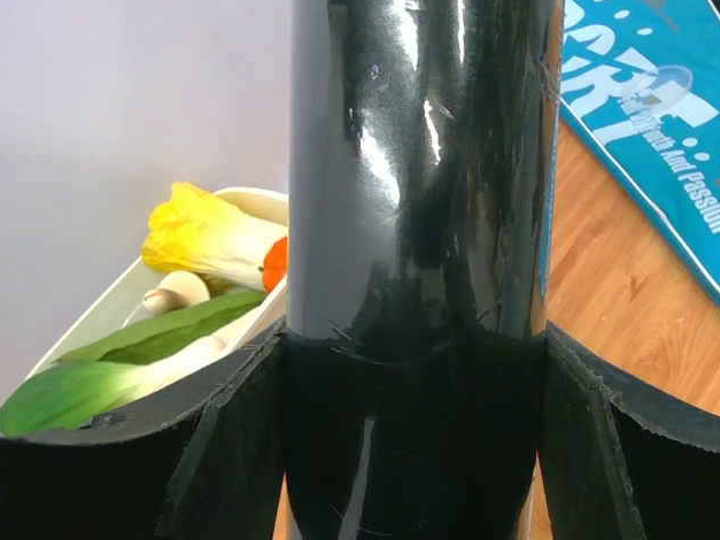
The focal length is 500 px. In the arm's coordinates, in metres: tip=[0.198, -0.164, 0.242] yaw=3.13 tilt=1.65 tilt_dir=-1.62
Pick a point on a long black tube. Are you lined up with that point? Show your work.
Long black tube: at (426, 63)
Spot straight below the gripper: (415, 327)
Offset right in the picture ≈ 0.036 m
Offset up in the picture ≈ 0.001 m
Picture right, in the arm's axes = (cos(yaw), sin(yaw)) = (cos(3.13), sin(3.13)) = (-1.000, 0.012)
Picture up, in the arm's axes = (-sin(yaw), cos(yaw)) = (-0.012, -1.000)
Move = offset right × picture right + offset up × picture up = 0.036 × (-1.000, 0.012) + 0.001 × (-0.012, -1.000) = (-0.036, -0.001) m
New position = tip + move = (0.198, -0.164) + (-0.036, -0.001) = (0.162, -0.165) m
Distance to move = √((-0.036)² + (-0.001)²) = 0.036 m
Lined up (within 0.02 m)? 0.036 ≥ 0.02, so no
